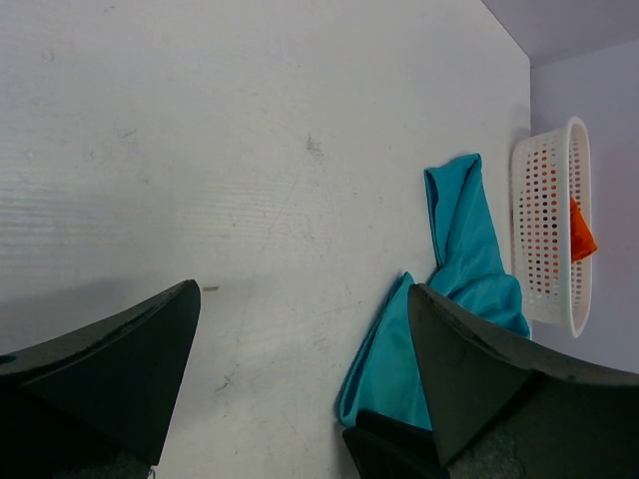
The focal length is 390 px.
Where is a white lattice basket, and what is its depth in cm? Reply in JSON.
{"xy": [551, 162], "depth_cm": 58.1}
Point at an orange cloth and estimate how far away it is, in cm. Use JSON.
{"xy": [582, 241], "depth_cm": 73.0}
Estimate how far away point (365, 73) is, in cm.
33.6
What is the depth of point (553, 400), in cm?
5.8
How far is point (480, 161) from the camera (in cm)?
49.7
